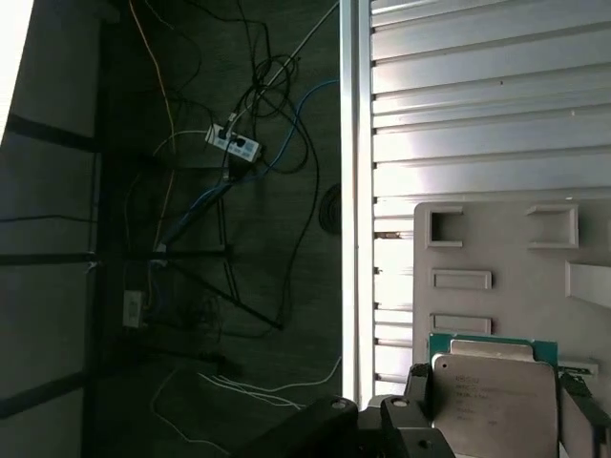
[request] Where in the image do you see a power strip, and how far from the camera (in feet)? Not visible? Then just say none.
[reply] (233, 142), 4.7 ft
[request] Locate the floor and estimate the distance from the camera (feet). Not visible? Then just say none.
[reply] (196, 405), 4.6 ft
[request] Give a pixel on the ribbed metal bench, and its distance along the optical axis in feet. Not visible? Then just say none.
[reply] (477, 95), 1.3 ft
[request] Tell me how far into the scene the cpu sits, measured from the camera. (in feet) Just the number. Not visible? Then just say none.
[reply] 0.4
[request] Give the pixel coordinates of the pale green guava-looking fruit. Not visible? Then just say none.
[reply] none
